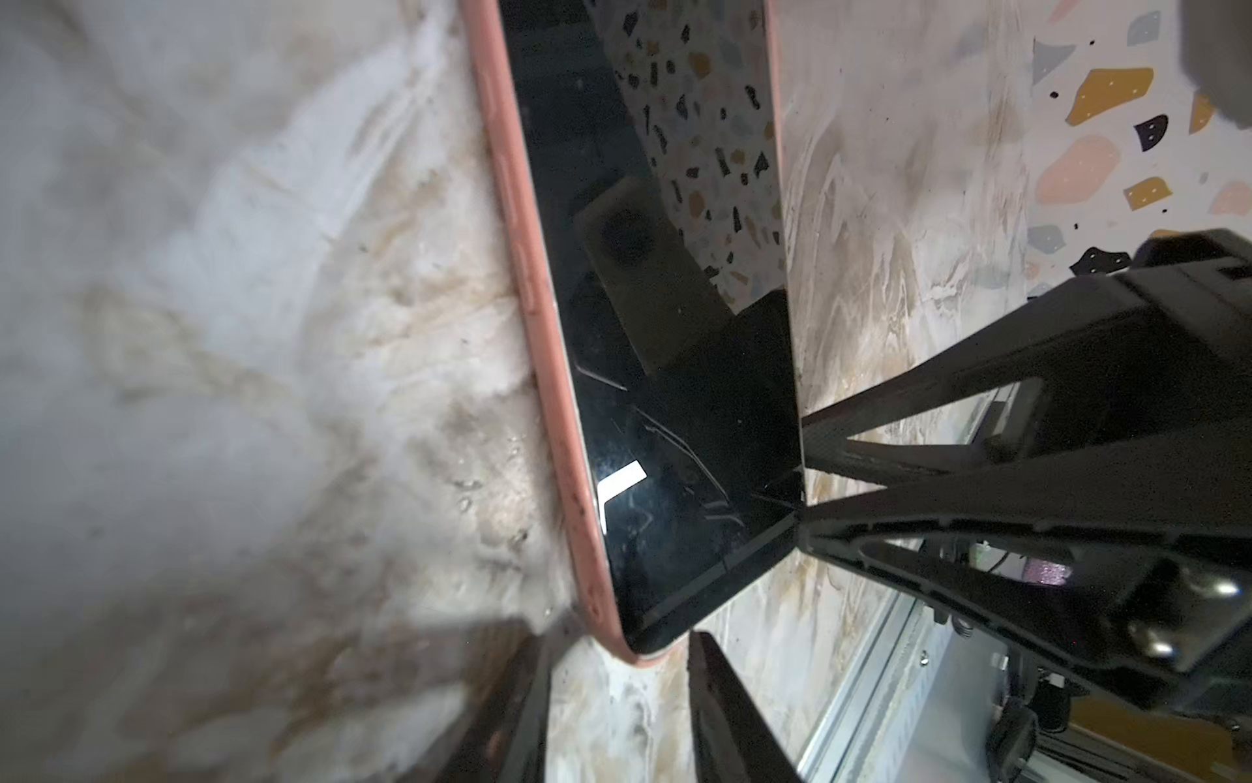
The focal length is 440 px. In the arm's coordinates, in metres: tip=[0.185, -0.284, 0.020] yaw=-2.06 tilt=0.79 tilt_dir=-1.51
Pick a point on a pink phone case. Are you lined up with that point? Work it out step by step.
Pink phone case: pixel (535, 325)
Where the gripper would land if it went straight down: (593, 651)
Error right in the image ≈ -0.013 m
Error up in the image ≈ 0.067 m
Image right, in the arm's axes = (cos(yaw), sin(yaw)) = (cos(-2.06), sin(-2.06)) = (-0.470, -0.883)
Image up, in the arm's axes = (-sin(yaw), cos(yaw)) = (0.883, -0.470)
Move = error right × image right + error up × image up = -0.013 × (-0.470, -0.883) + 0.067 × (0.883, -0.470) = (0.065, -0.020) m
Target = tip + move = (0.185, -0.284) + (0.065, -0.020) = (0.250, -0.304) m
Distance to move = √(0.065² + (-0.020)²) = 0.068 m
Lined up (within 0.02 m)? 0.068 ≥ 0.02, so no
